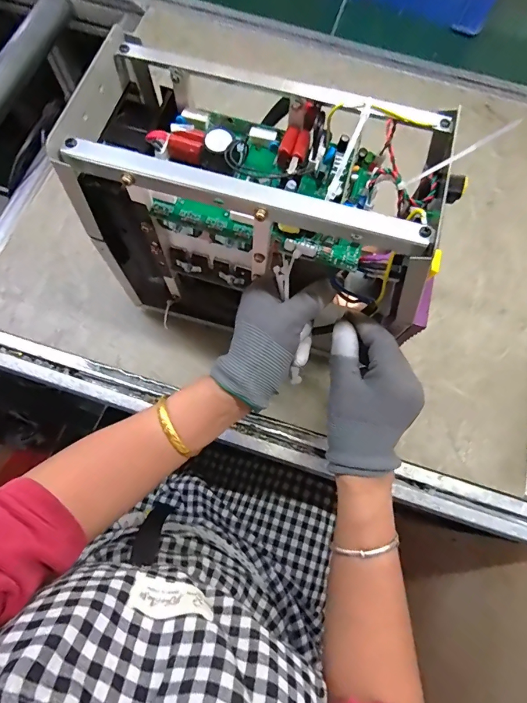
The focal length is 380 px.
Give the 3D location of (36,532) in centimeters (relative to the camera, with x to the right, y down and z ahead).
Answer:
(-17.1, 13.7, 28.8)

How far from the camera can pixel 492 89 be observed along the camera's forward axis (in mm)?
622

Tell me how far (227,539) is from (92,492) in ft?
0.712

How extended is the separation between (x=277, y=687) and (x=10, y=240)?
562 mm

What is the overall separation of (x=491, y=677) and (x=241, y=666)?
0.385 m

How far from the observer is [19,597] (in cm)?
25.8

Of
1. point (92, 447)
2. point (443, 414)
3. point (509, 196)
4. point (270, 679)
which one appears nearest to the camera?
point (270, 679)

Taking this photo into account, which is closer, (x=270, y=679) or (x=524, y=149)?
(x=270, y=679)

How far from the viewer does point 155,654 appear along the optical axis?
0.254 metres

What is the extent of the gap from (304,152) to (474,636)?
0.618m

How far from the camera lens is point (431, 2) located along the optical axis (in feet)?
2.042

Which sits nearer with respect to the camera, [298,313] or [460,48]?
[298,313]

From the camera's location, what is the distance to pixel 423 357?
0.474m

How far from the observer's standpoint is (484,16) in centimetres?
62.7

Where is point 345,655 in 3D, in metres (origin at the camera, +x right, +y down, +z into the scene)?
(0.071, 0.263, 0.328)

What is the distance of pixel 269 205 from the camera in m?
0.261

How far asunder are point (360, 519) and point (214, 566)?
180 millimetres

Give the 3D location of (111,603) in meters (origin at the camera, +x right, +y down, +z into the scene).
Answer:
(-0.105, 0.174, 0.264)

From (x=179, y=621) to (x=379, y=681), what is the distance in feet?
0.588

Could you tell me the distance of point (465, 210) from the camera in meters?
0.537

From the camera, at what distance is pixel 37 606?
249mm

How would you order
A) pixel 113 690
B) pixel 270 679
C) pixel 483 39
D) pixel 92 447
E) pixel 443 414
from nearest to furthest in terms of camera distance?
pixel 113 690, pixel 270 679, pixel 92 447, pixel 443 414, pixel 483 39

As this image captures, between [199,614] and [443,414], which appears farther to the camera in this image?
[443,414]
